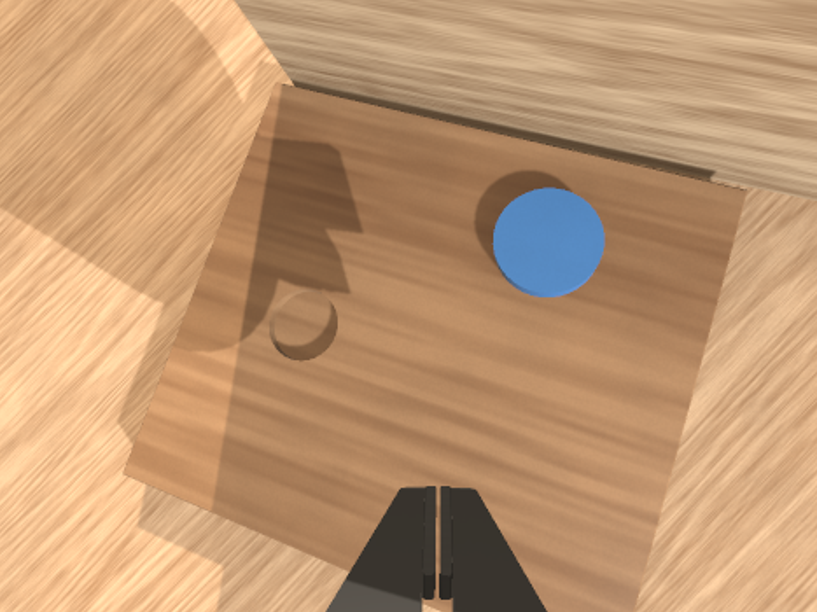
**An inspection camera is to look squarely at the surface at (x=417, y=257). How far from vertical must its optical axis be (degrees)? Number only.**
0

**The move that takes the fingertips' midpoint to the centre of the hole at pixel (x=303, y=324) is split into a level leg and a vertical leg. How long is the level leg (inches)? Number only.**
2.6

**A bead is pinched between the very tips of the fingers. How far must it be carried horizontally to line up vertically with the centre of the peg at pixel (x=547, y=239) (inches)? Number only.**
2.8

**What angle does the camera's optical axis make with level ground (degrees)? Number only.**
74

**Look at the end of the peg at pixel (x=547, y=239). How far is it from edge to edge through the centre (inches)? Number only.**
1.2

